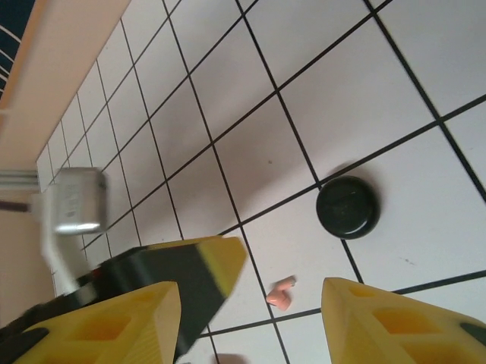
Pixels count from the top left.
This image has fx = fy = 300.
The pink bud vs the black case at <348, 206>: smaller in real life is the pink bud.
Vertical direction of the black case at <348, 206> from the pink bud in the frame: up
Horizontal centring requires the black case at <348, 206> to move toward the left.
